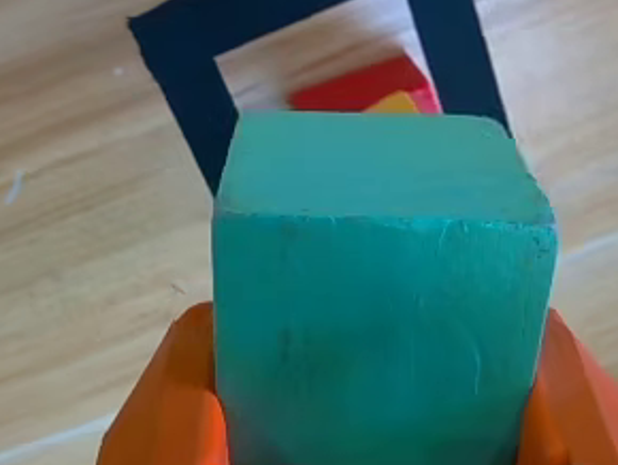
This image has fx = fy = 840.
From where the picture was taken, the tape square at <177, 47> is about 266 mm away.
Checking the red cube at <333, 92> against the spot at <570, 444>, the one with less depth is the spot at <570, 444>.
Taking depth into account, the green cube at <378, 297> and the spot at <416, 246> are 8 mm apart.
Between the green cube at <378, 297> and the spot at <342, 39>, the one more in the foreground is the green cube at <378, 297>.
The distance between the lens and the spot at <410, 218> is 96 mm.
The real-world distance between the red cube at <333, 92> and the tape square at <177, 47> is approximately 51 mm.
